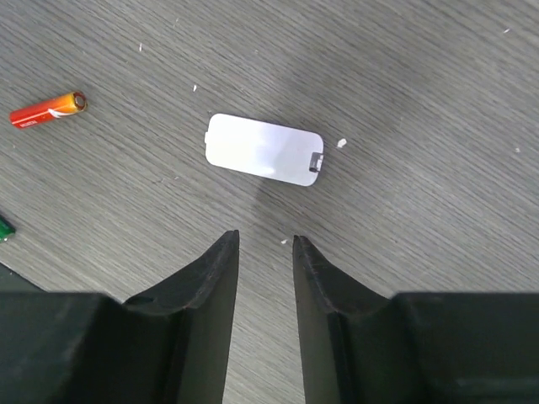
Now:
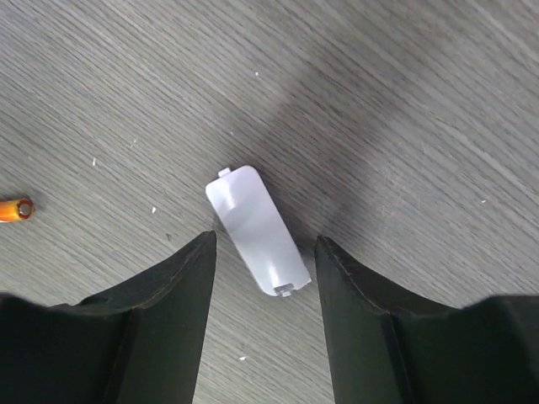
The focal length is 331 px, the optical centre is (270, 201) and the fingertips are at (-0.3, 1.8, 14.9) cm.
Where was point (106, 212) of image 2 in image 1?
[151, 97]
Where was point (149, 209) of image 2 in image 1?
[190, 87]
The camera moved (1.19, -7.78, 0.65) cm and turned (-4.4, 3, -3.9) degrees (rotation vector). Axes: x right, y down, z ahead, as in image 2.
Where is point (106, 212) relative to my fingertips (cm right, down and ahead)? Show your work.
Match in image 1: (151, 97)
Lens distortion: small
Without the rotation = (151, 97) rotated by (4.4, -3, 3.9) degrees = (136, 57)
Parallax in y = 57 − 212 = -155 px
Pixels from centre = 57 − 201 = -144 px
Depth = (focal length × move down − pixels from centre × move ahead) ÷ parallax = (331 × (-7.78) − (-144) × 0.65) ÷ (-155) = (-2575.18 − (-93.6)) ÷ (-155) = -2481.58 ÷ (-155) = 16.0 cm
Right of the camera = (x − centre x) × depth ÷ focal length = (106 − 270) × 16.0 ÷ 331 = -7.9 cm
Down from the camera = (y − centre y) × depth ÷ focal length = (212 − 201) × 16.0 ÷ 331 = 0.5 cm
From the fingertips = (right, down, depth) − fingertips = (-7.9, 0.5, 16.0) − (-0.3, 1.8, 14.9) = (-7.6, -1.3, 1.1) cm
Between the fingers? no
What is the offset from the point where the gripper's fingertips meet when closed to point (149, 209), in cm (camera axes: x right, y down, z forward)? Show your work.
Match in image 1: (190, 87)
Lens distortion: small
Without the rotation = (190, 87) rotated by (4.4, -3, 3.9) degrees = (178, 50)
Parallax in y = 50 − 209 = -159 px
Pixels from centre = 50 − 201 = -151 px
Depth = (focal length × move down − pixels from centre × move ahead) ÷ parallax = (331 × (-7.78) − (-151) × 0.65) ÷ (-159) = (-2575.18 − (-98.15)) ÷ (-159) = -2477.03 ÷ (-159) = 15.6 cm
Right of the camera = (x − centre x) × depth ÷ focal length = (149 − 270) × 15.6 ÷ 331 = -5.7 cm
Down from the camera = (y − centre y) × depth ÷ focal length = (209 − 201) × 15.6 ÷ 331 = 0.4 cm
From the fingertips = (right, down, depth) − fingertips = (-5.7, 0.4, 15.6) − (-0.3, 1.8, 14.9) = (-5.4, -1.4, 0.7) cm
Between the fingers? no
